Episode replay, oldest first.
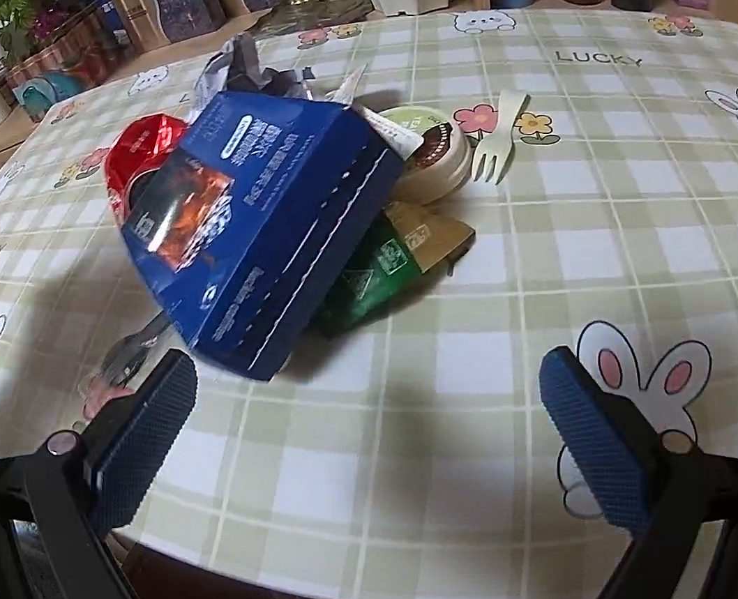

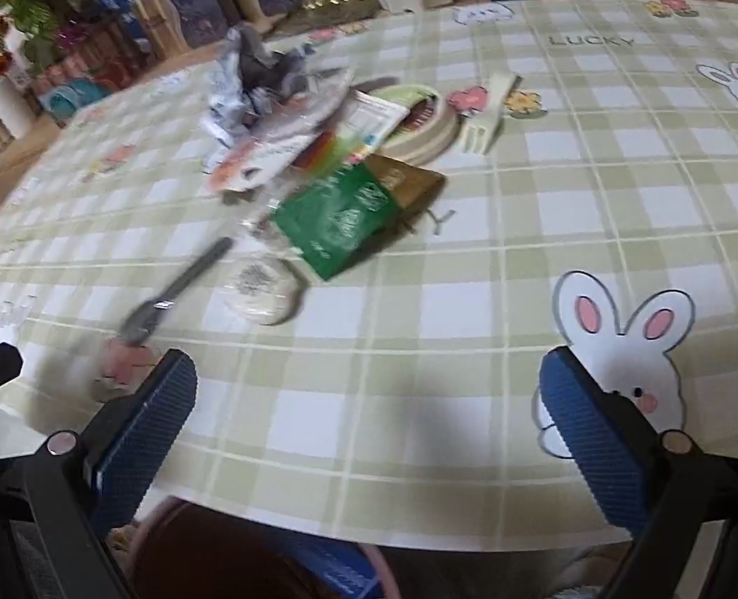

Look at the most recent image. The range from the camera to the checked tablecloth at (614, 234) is 20.5 cm.
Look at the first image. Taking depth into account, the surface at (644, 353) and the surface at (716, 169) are 16.7 cm apart.
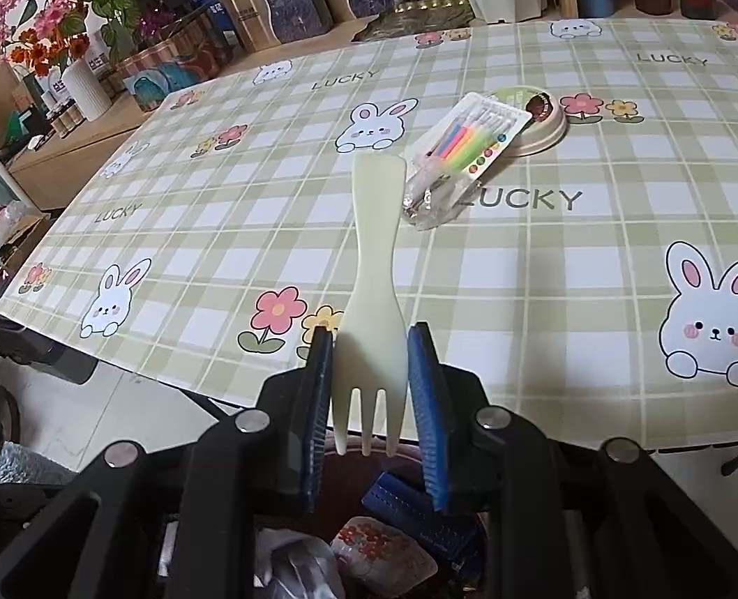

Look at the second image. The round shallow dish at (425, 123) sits 26.8 cm from the camera.
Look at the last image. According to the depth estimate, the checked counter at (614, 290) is 22.2 cm from the camera.
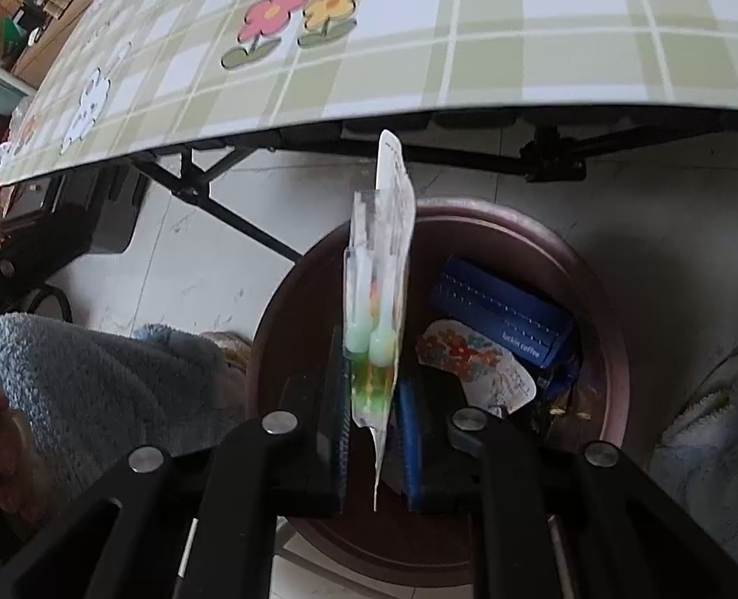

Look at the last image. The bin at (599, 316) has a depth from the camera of 22.2 cm.
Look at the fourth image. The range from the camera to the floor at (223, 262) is 84.4 cm.
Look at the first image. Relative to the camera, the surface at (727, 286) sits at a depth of 17.8 cm.
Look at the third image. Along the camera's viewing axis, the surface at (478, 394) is 9.0 cm out.
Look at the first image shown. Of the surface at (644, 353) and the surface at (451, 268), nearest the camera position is the surface at (644, 353).
